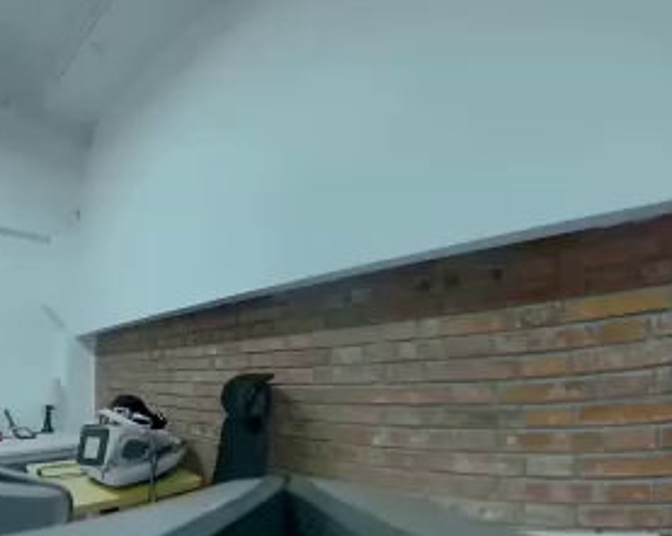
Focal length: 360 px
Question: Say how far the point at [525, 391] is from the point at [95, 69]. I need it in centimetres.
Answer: 283.1 centimetres

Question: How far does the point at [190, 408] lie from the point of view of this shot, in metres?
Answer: 1.397 metres

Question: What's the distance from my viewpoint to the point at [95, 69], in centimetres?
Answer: 199.2 centimetres

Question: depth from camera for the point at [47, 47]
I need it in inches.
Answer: 68.2 inches

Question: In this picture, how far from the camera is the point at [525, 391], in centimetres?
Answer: 76.0 centimetres

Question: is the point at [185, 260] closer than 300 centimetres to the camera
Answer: yes

